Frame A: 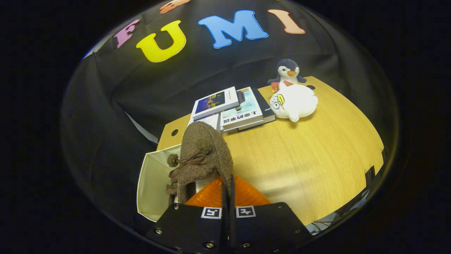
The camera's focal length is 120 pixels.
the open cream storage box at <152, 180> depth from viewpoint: 0.300 meters
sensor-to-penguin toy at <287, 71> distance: 0.374 meters
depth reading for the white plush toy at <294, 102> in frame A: 0.353 meters
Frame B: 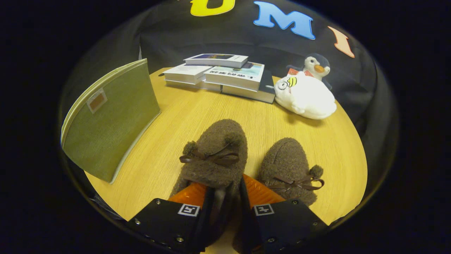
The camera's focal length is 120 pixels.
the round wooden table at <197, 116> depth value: 0.269 meters
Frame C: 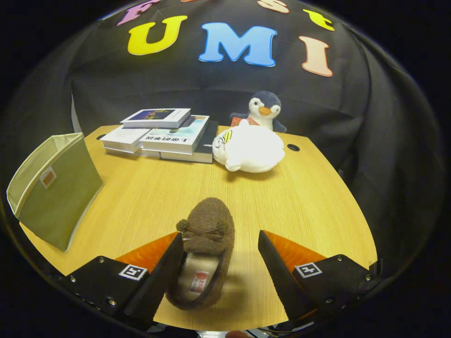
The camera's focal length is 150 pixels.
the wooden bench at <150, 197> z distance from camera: 0.321 meters
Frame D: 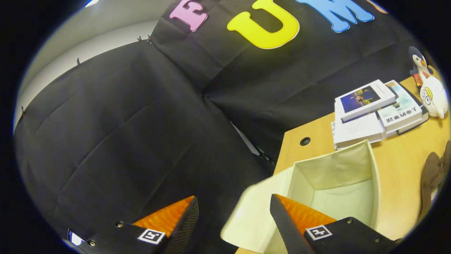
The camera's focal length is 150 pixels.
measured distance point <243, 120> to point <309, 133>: 0.444 meters
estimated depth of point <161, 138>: 0.662 meters
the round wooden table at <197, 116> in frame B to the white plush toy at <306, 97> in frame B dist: 0.275 meters
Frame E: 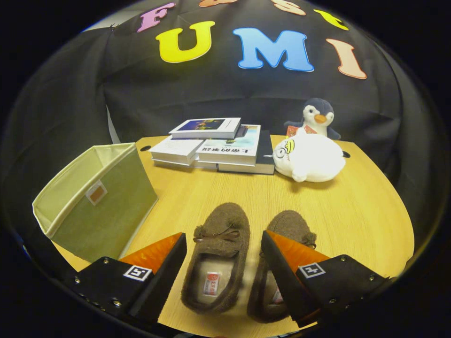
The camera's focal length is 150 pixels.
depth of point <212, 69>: 0.575 meters
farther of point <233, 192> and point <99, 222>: Point <233, 192>
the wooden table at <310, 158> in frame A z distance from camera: 0.292 meters
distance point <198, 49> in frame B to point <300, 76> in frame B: 0.610 meters
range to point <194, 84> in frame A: 0.660 meters
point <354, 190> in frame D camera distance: 0.242 meters
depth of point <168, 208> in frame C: 0.304 meters
